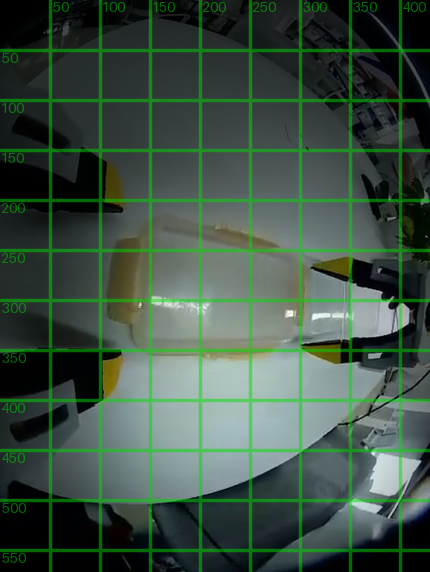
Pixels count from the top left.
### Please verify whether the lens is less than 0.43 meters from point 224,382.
Yes

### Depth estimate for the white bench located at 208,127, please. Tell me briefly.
Approximately 0.179 meters.

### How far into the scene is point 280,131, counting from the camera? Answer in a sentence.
I'd estimate 0.248 meters.

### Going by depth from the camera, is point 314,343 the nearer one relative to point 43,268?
No

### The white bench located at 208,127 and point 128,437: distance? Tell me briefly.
~0.339 meters

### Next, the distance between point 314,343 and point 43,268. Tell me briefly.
Around 0.251 meters, point to point.

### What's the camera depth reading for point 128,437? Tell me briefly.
Approximately 0.126 meters.

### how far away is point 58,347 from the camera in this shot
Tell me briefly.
Close to 0.109 meters.

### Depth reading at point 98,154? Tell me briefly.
Looks like 0.124 meters.

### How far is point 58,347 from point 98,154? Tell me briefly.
Just about 0.166 meters.

